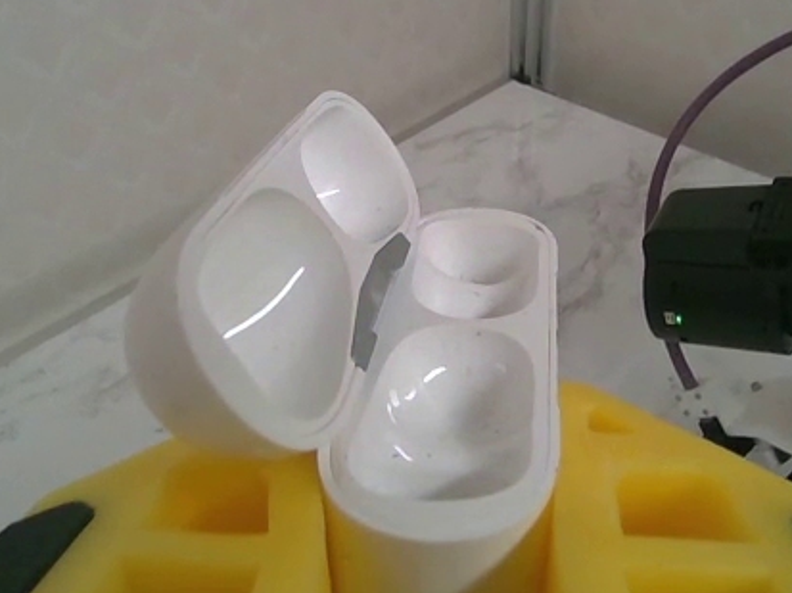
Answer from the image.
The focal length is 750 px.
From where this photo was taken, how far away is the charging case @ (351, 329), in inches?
3.1 in from the camera.
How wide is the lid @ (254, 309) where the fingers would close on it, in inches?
Best guess: 0.9 in.
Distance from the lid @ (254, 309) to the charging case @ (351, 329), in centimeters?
Just about 1.4 cm.
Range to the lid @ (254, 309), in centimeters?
About 6.9 cm from the camera.
